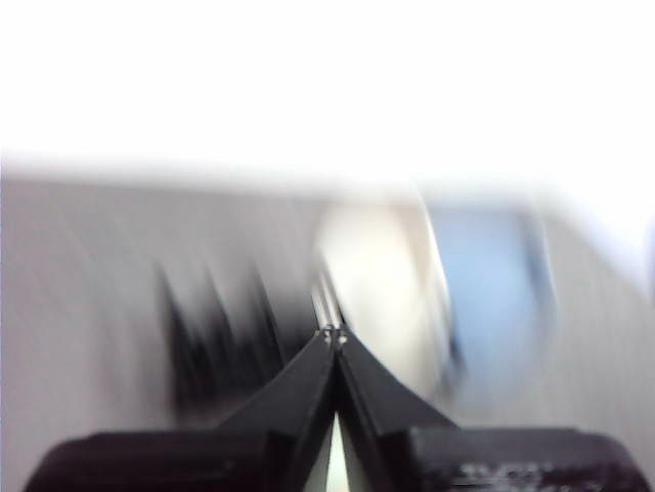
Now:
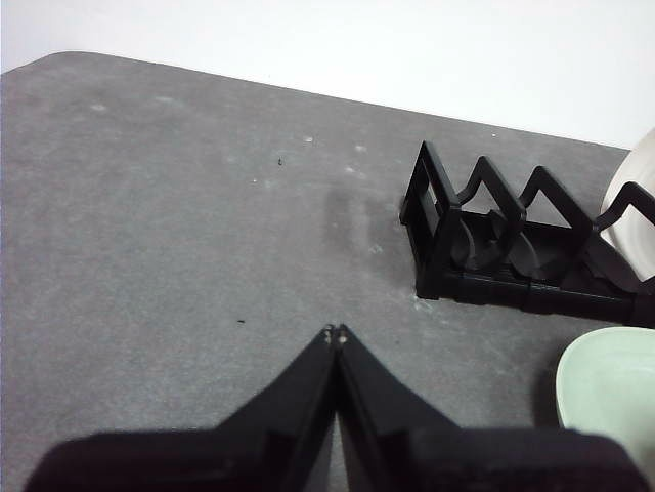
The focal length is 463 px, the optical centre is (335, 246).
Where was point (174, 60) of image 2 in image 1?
out of view
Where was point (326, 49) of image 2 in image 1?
[90, 134]
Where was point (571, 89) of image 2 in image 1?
[320, 146]
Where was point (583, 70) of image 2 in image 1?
[327, 132]
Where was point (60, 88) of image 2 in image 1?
out of view
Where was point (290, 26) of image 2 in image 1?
[46, 118]
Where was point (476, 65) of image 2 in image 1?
[237, 135]
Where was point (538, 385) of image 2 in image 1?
hidden
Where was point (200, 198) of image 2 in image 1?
out of view
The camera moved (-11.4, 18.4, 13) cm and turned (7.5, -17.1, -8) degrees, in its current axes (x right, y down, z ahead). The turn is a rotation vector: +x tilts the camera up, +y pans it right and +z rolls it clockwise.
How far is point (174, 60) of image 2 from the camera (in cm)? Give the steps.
Match in image 1: out of view, so can't triangulate
Estimated depth ≈ 69.9 cm
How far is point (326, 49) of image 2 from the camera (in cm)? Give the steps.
Match in image 1: (90, 134)
Lens distortion: small
Without the rotation = (90, 134) rotated by (-7.5, 17.1, 8) degrees = (262, 184)
Parallax in y = 184 - 49 = 135 px
Pixels from centre = 184 - 246 = -62 px
Depth = (focal length · move down - pixels from centre · move ahead) / parallax = (463 · 18.4 - (-62) · 13) / 135 = (8519.2 - (-806)) / 135 = 9325.2 / 135 = 69.1 cm
